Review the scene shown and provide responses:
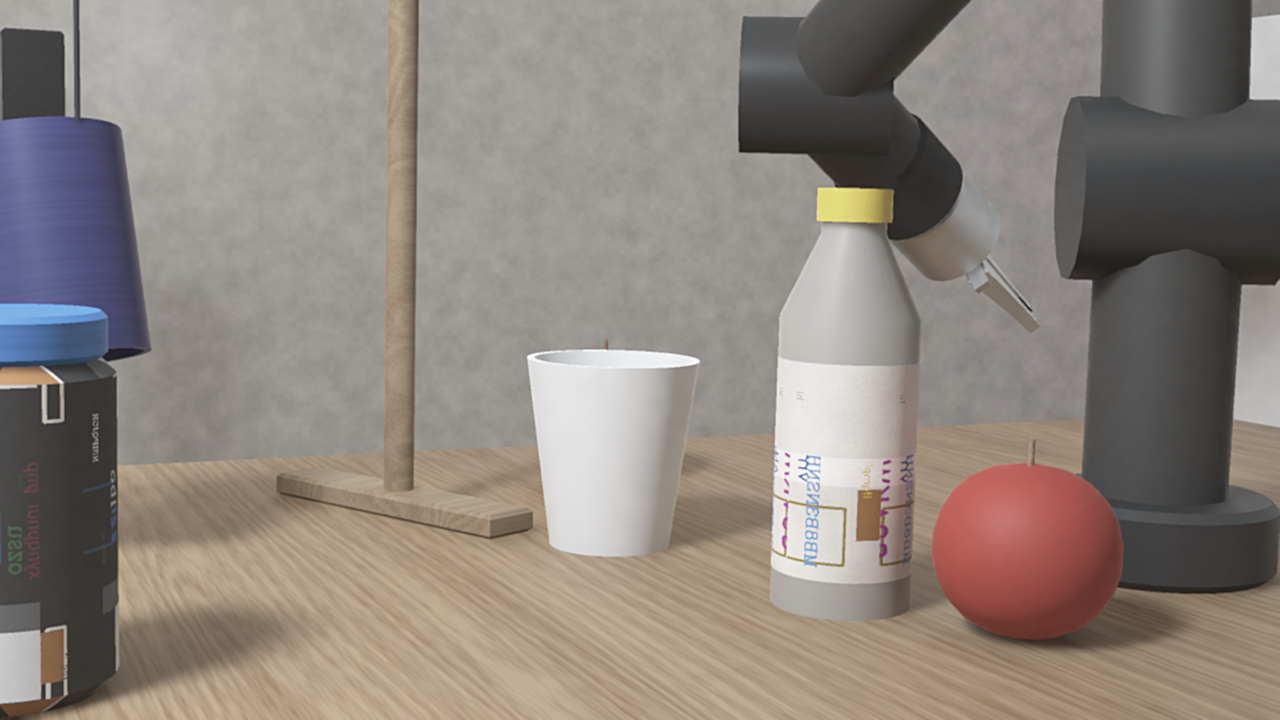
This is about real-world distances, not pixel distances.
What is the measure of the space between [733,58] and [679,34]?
0.497 feet

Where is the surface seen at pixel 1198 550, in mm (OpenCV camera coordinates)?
(239, 81, 676)

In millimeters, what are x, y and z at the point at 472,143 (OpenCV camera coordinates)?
(-404, -522, 3820)

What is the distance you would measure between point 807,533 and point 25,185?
345mm

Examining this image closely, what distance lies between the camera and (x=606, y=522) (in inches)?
28.40

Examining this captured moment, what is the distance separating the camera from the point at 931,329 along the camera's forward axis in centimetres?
417.6

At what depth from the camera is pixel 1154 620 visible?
63.7 cm

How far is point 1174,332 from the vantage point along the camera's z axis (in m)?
0.690

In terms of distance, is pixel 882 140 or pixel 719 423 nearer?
pixel 882 140

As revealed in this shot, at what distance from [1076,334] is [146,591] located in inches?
153.54

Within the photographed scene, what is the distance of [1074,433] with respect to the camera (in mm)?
1159

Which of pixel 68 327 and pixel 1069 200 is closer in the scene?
pixel 68 327

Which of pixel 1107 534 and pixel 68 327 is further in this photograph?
pixel 1107 534

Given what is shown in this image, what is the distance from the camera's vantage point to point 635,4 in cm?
388.5

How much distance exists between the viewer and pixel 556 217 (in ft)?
12.766

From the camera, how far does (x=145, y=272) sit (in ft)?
12.013

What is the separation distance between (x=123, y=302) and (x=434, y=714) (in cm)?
25.8

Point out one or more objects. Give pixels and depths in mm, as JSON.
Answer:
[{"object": "bottle", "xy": [846, 421], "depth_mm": 616}]
